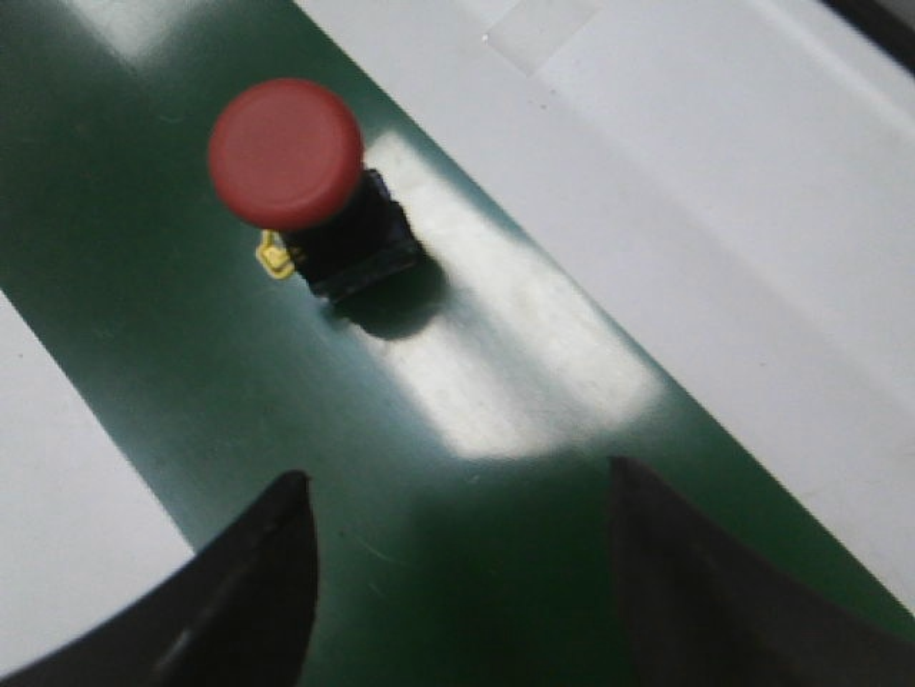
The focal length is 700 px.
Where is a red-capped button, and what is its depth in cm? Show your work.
Location: (288, 139)
Endpoints: (285, 79), (285, 231)
Size in the image = 231 − 79 = 152 px
Actual size ≈ 3.3 cm
Distance from the camera = focal length × actual size / size in the image = 700 × 3.3 / 152 = 15.2 cm
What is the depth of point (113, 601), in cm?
28.3
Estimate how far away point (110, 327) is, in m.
0.232
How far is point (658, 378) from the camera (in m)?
0.217
